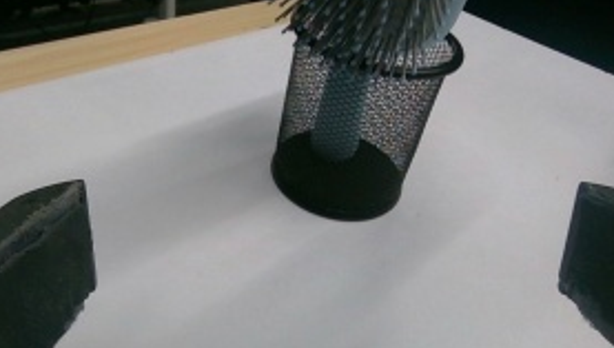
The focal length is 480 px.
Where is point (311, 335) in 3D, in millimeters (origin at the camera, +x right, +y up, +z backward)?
(2, -72, -216)

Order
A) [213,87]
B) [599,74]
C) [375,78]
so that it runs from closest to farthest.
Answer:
[375,78], [213,87], [599,74]

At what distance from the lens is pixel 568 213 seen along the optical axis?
0.326 m

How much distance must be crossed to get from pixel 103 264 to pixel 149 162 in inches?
3.15

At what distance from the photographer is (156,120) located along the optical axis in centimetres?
31.9

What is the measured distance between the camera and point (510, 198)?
32.9cm

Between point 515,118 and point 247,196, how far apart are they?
262 mm

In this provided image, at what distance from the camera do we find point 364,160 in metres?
0.257

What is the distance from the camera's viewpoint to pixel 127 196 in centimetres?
26.0

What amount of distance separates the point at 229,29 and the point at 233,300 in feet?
1.143

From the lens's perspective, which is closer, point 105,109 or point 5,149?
point 5,149

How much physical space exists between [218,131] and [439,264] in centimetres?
16.4

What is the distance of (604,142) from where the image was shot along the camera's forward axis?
0.415 meters

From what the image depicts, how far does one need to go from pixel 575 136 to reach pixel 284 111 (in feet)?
0.908

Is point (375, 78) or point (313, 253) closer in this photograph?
point (375, 78)

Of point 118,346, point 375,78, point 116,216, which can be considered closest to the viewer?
point 118,346

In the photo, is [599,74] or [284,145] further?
[599,74]

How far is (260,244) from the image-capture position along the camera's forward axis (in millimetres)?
252

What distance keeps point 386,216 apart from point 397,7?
0.131 metres

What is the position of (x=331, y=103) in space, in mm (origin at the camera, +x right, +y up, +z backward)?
(12, 36, -242)

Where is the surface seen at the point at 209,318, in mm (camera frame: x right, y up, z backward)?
(-44, -64, -213)

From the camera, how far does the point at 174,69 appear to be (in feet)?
1.233

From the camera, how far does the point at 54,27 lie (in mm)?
1727
